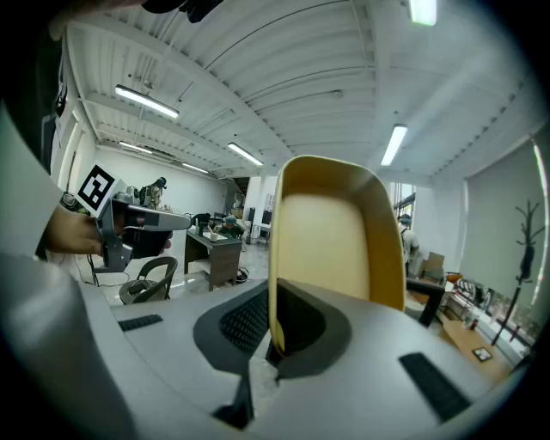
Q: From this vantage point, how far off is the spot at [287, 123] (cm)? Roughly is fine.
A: About 203cm from the camera.
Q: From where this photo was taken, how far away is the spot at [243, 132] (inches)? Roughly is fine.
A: 99in from the camera.
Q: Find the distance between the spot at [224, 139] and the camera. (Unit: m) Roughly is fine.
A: 2.88m.
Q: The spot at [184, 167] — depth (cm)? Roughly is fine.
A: It's 455cm away.
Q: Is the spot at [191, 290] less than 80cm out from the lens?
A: No
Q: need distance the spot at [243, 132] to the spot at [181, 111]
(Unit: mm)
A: They're about 1356mm apart.
